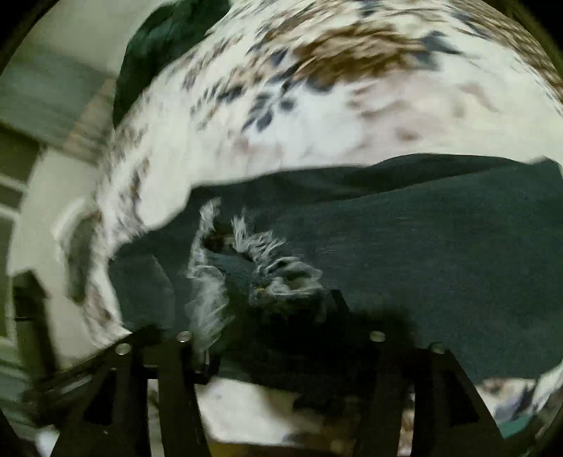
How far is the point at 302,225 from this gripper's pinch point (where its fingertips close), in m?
0.070

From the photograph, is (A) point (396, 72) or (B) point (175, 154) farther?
(B) point (175, 154)

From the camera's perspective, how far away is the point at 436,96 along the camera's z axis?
125 millimetres

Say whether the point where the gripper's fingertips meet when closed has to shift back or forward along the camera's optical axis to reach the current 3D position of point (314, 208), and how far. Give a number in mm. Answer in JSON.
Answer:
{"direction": "forward", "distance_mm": 45}

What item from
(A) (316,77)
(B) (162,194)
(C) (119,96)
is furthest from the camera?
(C) (119,96)

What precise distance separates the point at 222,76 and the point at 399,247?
430 mm

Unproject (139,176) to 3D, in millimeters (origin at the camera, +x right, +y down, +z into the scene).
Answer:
(-337, -155, 435)

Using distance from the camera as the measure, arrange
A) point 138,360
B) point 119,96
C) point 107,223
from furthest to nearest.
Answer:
point 119,96, point 107,223, point 138,360

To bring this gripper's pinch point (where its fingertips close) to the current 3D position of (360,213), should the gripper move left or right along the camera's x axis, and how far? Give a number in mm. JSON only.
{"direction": "right", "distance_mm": 60}

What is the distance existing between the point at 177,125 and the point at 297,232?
0.382 metres

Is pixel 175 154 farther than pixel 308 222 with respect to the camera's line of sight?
Yes

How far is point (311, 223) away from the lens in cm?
17.2

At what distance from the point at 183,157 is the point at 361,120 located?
0.278m

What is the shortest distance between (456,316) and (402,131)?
15.0 cm

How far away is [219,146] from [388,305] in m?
0.265

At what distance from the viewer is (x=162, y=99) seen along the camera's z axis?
52.6cm

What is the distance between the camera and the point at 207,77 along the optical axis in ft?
1.222

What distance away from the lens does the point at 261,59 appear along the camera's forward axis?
0.888 feet

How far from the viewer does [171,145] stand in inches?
14.38

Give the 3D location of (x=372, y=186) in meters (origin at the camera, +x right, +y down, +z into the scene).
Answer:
(0.074, -0.042, 0.156)

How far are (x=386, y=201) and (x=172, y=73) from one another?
36.78 inches

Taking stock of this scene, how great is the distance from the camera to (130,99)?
95.4 centimetres

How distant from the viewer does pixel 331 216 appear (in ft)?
0.541

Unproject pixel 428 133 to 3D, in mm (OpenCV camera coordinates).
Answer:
(123, -87, 130)

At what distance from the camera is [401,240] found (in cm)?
14.0

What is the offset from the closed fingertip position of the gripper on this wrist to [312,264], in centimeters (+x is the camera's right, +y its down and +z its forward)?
(2.5, -1.8, 3.5)

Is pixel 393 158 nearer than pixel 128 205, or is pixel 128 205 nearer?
pixel 393 158
